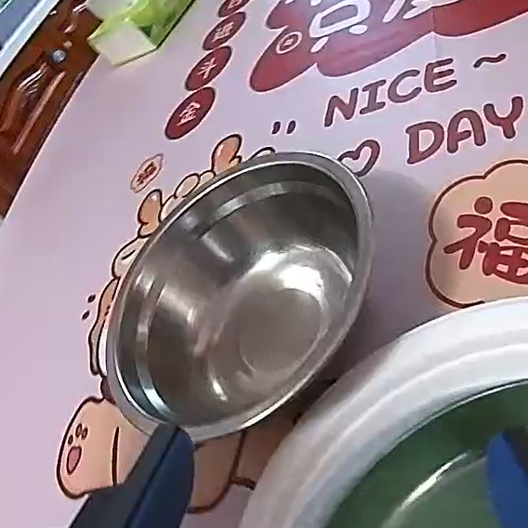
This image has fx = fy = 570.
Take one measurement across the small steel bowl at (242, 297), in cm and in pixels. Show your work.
Real size ~ 15.0 cm
Edge pixels: (123, 413), (359, 183)
Size in pixels = sqrt((359 - 123)**2 + (413 - 183)**2) = 330 px
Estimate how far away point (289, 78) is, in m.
0.426
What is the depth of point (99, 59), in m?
0.740
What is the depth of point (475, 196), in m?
0.276
